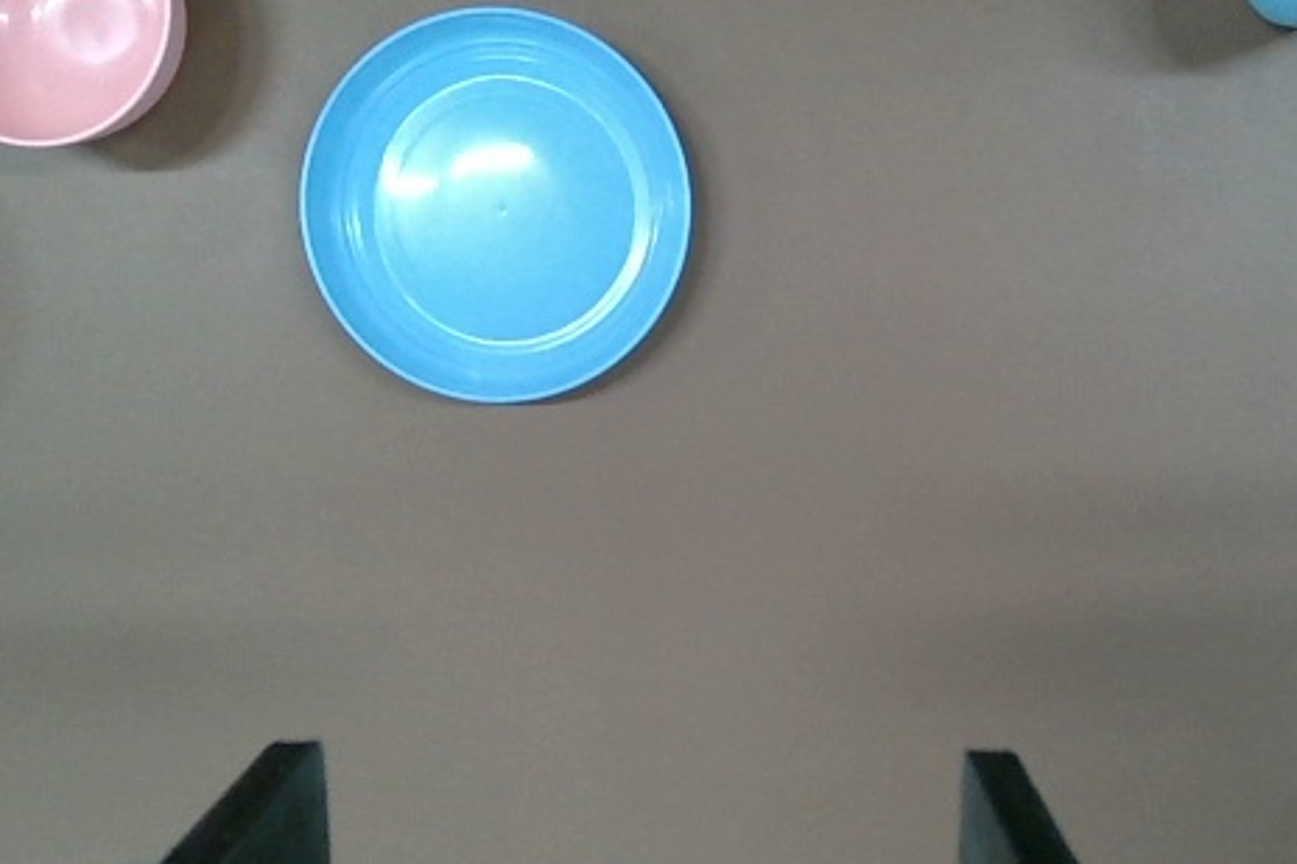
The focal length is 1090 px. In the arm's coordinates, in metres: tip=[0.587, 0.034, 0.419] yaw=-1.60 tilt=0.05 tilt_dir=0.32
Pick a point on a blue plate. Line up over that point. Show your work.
Blue plate: at (498, 197)
Spot straight below the gripper: (711, 438)
Gap right in the image ~ -0.109 m
Gap up in the image ~ 0.129 m
Image right, in the arm's axes = (cos(yaw), sin(yaw)) = (cos(-1.60), sin(-1.60)) = (-0.029, -1.000)
Image up, in the arm's axes = (-sin(yaw), cos(yaw)) = (1.000, -0.029)
Move = gap right * image right + gap up * image up = -0.109 * (-0.029, -1.000) + 0.129 * (1.000, -0.029) = (0.132, 0.105) m
Goal = tip + move = (0.587, 0.034) + (0.132, 0.105) = (0.719, 0.139) m
Length of the move = sqrt(0.132**2 + 0.105**2) = 0.169 m
Already lined up (within 0.02 m)? 0.169 >= 0.02, so no
